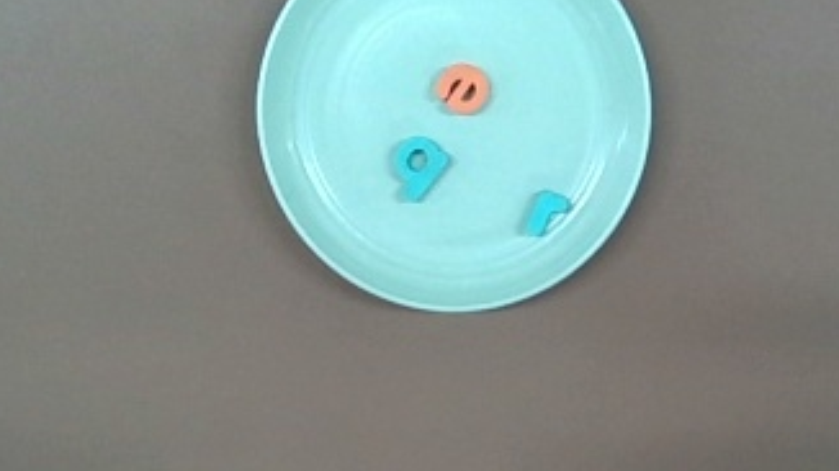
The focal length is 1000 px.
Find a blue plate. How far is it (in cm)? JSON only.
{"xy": [443, 209], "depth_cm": 53.4}
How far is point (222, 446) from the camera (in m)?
0.571
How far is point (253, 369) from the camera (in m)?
0.560
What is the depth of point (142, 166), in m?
0.529
